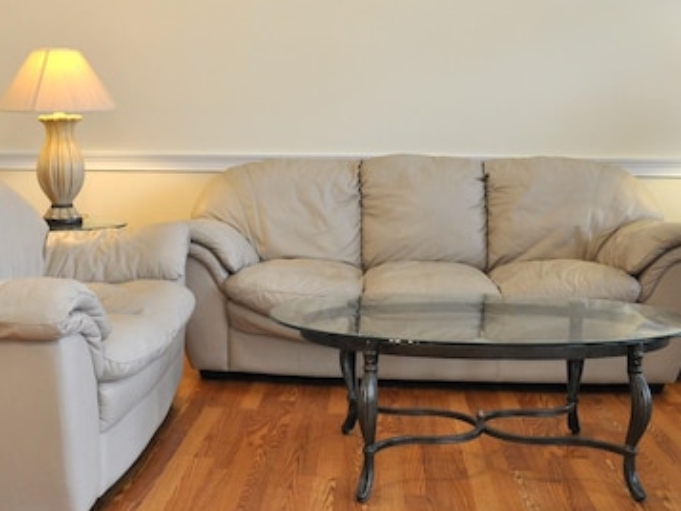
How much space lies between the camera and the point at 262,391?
3607 millimetres

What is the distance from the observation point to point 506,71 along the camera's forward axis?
4.43m

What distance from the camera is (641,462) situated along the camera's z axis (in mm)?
2950

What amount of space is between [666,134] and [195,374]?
2363 mm

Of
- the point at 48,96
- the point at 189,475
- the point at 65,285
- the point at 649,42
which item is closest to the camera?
the point at 65,285

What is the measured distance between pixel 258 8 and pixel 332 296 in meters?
1.87

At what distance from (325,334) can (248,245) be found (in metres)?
1.39

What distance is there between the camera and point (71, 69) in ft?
12.1

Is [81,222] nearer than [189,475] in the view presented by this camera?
No

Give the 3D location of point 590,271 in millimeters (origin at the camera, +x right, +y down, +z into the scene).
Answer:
(913, 56, 3652)

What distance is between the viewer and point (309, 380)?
377cm

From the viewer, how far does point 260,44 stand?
175 inches

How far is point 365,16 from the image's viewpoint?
174 inches

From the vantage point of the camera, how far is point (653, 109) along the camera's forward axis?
4446 mm

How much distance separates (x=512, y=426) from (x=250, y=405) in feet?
2.93

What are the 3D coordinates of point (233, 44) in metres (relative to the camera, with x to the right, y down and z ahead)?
(-0.50, -0.99, 4.45)

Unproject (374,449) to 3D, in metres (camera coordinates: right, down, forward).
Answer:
(0.09, 0.52, 2.64)

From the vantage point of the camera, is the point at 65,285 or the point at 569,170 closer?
the point at 65,285

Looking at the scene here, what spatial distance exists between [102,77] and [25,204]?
4.28 ft

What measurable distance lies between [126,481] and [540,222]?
2121mm

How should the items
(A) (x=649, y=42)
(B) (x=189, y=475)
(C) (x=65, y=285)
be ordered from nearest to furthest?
(C) (x=65, y=285)
(B) (x=189, y=475)
(A) (x=649, y=42)

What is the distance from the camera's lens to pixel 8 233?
3.14 metres

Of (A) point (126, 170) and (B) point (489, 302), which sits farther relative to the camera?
(A) point (126, 170)
